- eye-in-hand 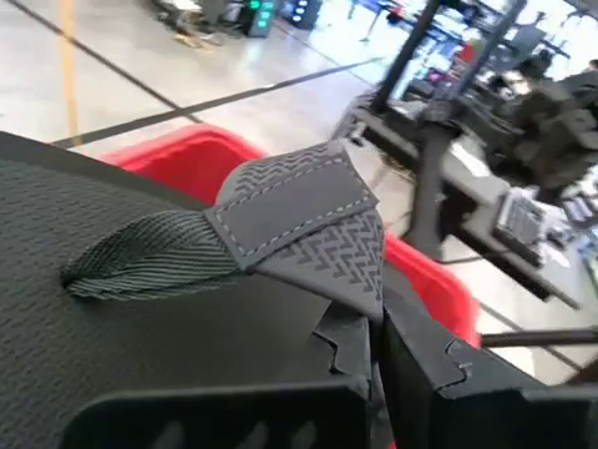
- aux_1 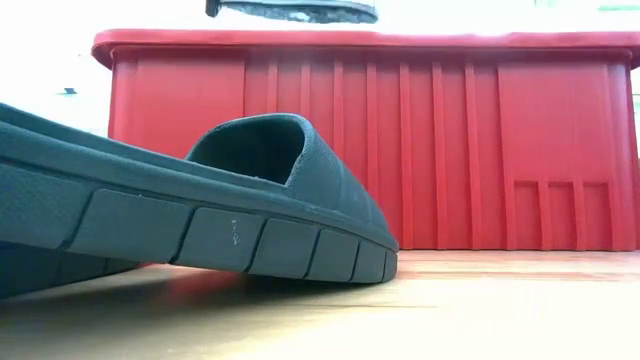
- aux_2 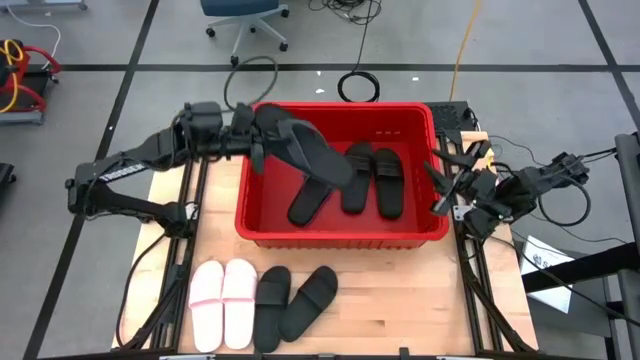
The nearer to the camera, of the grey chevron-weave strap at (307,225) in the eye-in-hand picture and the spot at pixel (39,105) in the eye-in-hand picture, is the grey chevron-weave strap at (307,225) in the eye-in-hand picture.
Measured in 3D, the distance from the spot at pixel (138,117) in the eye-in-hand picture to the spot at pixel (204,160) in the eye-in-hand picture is 219 cm.
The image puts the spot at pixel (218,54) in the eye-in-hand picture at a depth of 373 cm.
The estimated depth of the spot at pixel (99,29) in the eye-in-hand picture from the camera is 313 cm.
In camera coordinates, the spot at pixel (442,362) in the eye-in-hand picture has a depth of 6 cm.
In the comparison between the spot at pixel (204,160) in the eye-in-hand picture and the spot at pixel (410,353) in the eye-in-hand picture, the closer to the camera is the spot at pixel (410,353) in the eye-in-hand picture.
